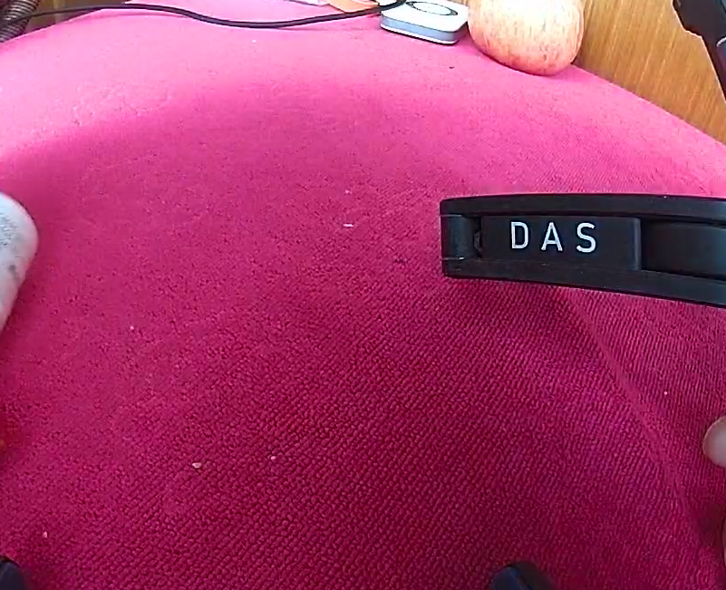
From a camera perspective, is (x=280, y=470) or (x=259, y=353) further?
(x=259, y=353)

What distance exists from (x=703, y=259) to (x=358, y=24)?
1.271ft

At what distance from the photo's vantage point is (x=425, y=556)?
11.4cm

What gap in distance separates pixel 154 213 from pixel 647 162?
0.906 feet

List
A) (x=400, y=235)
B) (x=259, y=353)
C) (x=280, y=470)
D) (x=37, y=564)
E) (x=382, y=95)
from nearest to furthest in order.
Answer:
(x=37, y=564) → (x=280, y=470) → (x=259, y=353) → (x=400, y=235) → (x=382, y=95)

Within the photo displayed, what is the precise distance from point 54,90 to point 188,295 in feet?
0.70

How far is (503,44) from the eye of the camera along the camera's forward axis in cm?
36.2

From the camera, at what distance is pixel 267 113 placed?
0.875 ft

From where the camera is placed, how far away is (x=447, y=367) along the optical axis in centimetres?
15.8

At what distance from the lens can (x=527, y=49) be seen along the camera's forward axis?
1.167 feet

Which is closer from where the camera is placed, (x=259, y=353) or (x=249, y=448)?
(x=249, y=448)

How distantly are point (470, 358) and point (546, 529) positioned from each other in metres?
0.06

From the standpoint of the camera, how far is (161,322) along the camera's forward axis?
0.508ft

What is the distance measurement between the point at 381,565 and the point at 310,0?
46.5cm

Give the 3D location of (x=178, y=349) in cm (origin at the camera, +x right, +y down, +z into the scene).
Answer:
(-5.1, 1.4, 14.8)

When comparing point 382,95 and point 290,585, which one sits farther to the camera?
point 382,95

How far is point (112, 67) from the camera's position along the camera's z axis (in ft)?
1.02

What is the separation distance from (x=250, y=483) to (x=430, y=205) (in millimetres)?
138

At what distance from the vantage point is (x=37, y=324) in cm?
14.7

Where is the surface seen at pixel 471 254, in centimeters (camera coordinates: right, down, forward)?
(2.6, -1.0, 13.5)

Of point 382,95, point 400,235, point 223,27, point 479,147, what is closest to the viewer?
point 400,235

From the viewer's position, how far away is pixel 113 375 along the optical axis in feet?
0.45

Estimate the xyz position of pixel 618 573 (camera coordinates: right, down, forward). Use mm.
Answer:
(68, 65, 118)
